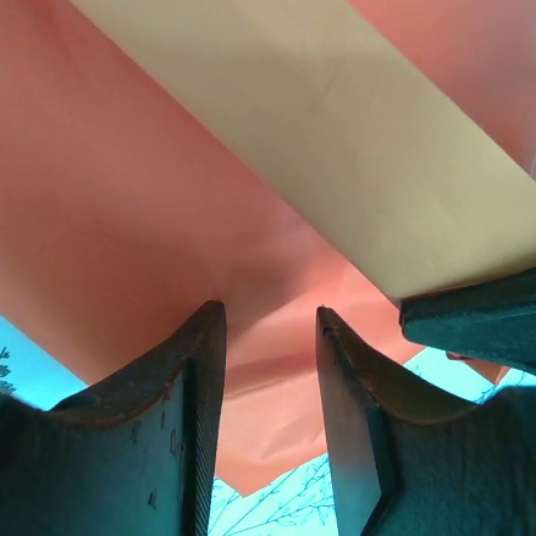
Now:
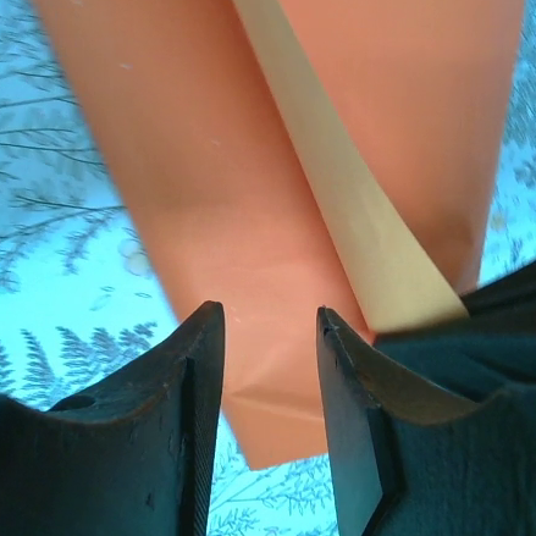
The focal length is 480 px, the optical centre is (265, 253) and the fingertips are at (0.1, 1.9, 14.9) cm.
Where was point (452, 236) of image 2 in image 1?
[514, 78]
